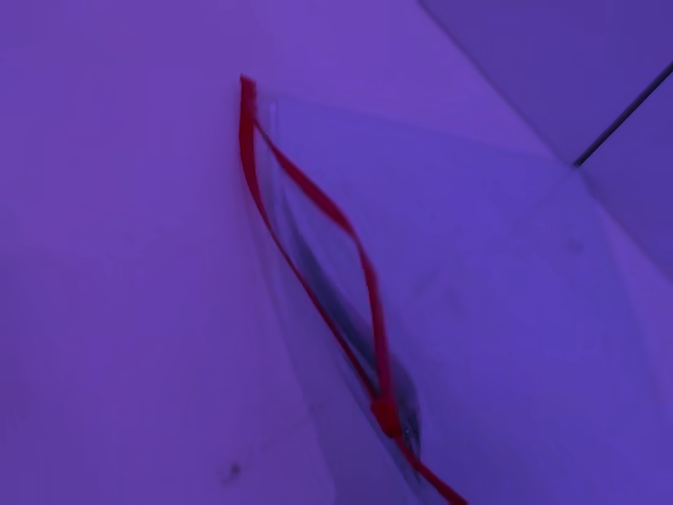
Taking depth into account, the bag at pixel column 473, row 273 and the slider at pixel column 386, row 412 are 4.4 in apart.
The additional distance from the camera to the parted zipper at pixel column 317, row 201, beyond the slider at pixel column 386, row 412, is 2.0 in.
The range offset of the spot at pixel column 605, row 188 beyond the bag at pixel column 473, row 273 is 3.3 in.
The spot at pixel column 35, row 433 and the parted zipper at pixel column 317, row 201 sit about 6.8 in from each other.
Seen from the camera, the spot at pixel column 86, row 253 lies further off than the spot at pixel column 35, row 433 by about 1.6 in.
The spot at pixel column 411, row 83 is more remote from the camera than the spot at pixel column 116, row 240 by 5.8 in.
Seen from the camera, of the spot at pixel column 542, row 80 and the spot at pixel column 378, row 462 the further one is the spot at pixel column 542, row 80.
